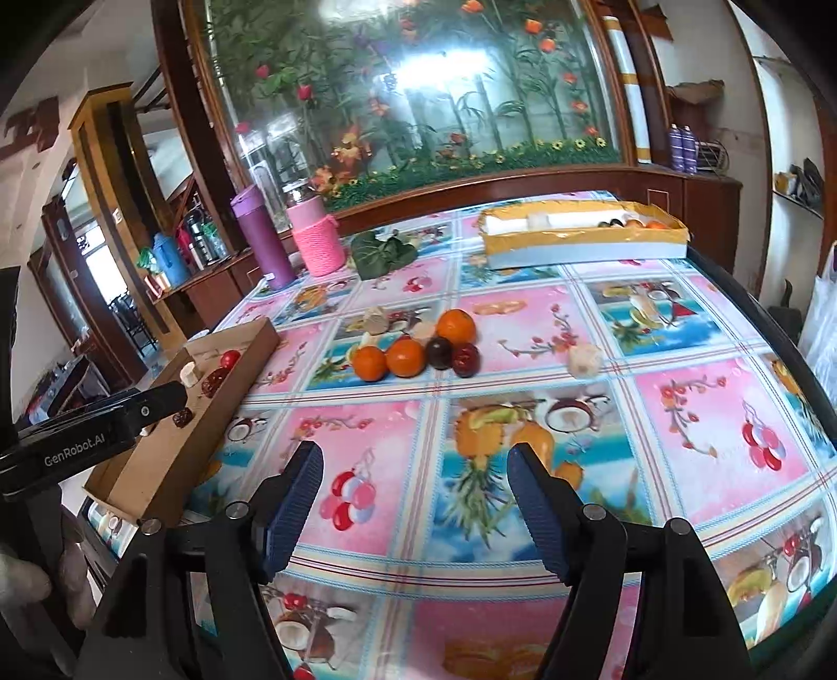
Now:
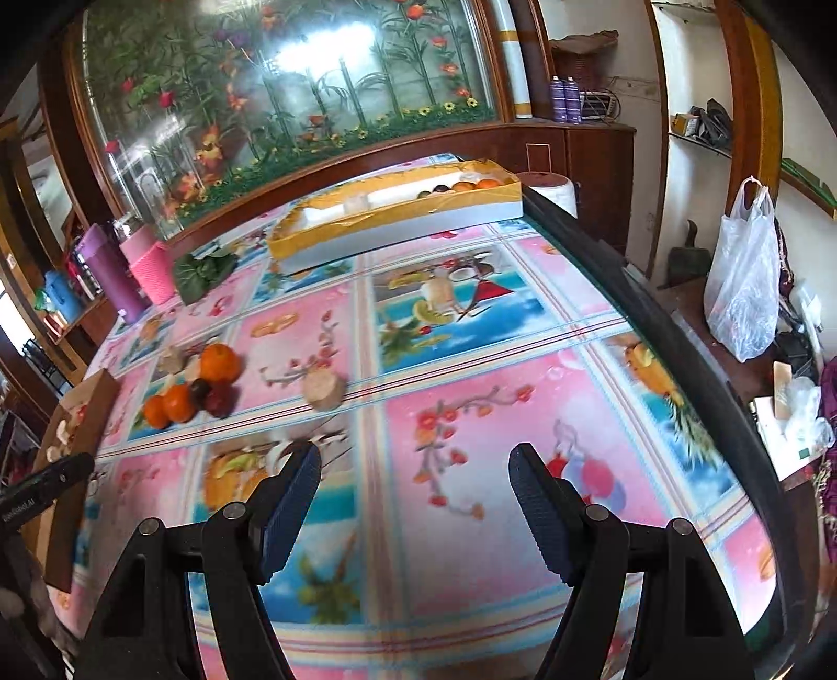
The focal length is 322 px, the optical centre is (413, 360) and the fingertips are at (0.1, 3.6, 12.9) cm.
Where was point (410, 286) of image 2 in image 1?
[620, 297]
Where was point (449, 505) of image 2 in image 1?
[695, 447]
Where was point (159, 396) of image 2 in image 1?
[376, 349]
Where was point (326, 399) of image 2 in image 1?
[594, 368]
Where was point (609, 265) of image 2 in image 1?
[753, 306]
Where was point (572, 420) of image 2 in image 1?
[751, 402]
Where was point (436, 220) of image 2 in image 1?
[625, 248]
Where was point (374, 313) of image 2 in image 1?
[599, 312]
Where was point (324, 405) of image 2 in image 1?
[589, 374]
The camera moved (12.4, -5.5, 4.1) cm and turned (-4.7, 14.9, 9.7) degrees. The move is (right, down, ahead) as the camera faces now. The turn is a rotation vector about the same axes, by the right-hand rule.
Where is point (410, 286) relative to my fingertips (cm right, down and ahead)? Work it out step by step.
In image 1: (620, 297)
Lens distortion: too large to triangulate
Estimated depth ≈ 27.3 cm
Right of the camera = (x − centre x) × depth ÷ focal length = (410 − 413) × 27.3 ÷ 322 = -0.3 cm
Down from the camera = (y − centre y) × depth ÷ focal length = (286 − 360) × 27.3 ÷ 322 = -6.3 cm
From the fingertips = (right, down, depth) − fingertips = (-0.3, -6.3, 27.3) − (0.1, 3.6, 12.9) = (-0.4, -9.9, 14.4) cm
Between the fingers? no
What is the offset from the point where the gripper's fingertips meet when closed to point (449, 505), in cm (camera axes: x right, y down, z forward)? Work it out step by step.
In image 1: (695, 447)
Lens distortion: large, but it mostly cancels out here
Without the rotation = (695, 447) rotated by (4.7, -14.9, -9.7) degrees = (576, 374)
Shift in y = 374 − 505 = -131 px
Pixels from centre = 374 − 360 = 14 px
Depth = (focal length × move down − pixels from centre × move ahead) ÷ shift = (322 × (-5.5) − 14 × 4.1) ÷ (-131) = (-1771 − 57.4) ÷ (-131) = -1828.4 ÷ (-131) = 14.0 cm
Right of the camera ≈ 1.7 cm
Down from the camera ≈ 6.8 cm
From the fingertips = (right, down, depth) − fingertips = (1.7, 6.8, 14.0) − (0.1, 3.6, 12.9) = (1.6, 3.2, 1.1) cm
Between the fingers? no
